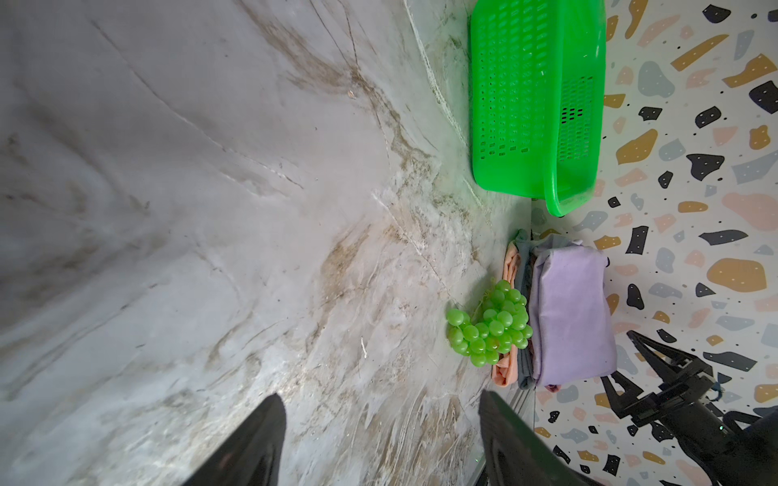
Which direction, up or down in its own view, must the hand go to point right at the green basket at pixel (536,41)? Up
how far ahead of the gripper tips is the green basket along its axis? 23.7 centimetres
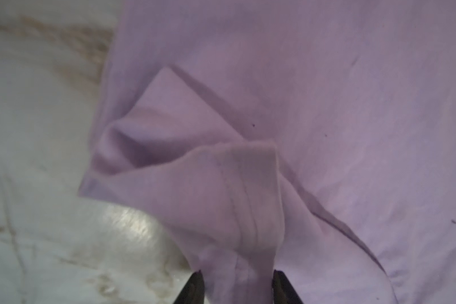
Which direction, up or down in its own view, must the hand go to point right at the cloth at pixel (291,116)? Up
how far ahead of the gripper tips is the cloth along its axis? 3.6 centimetres
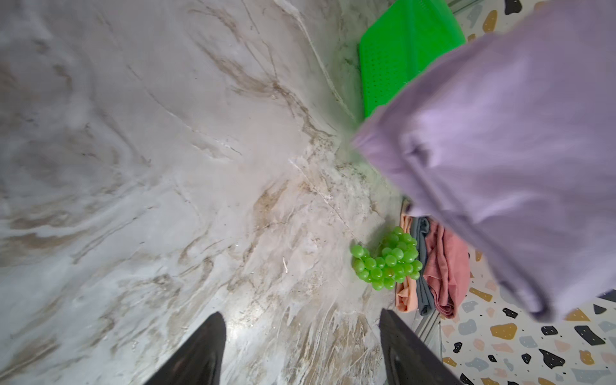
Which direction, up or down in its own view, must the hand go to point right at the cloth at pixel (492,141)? Up
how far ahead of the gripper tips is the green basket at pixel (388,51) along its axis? 29.7 centimetres
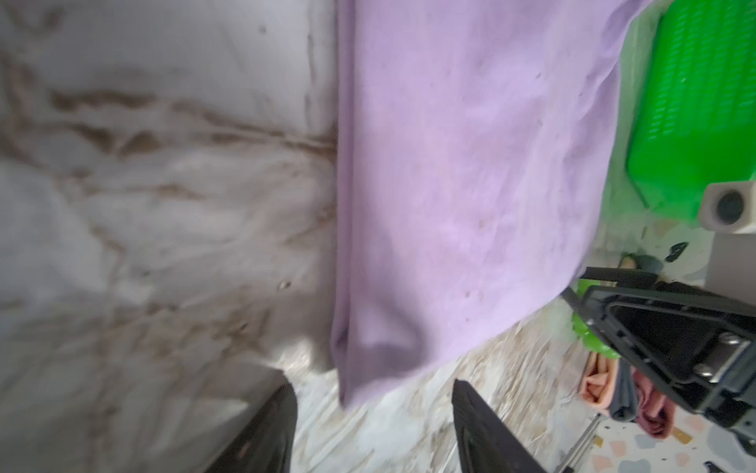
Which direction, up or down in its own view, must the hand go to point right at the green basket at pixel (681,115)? Up
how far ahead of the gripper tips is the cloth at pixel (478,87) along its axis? 4.6 centimetres
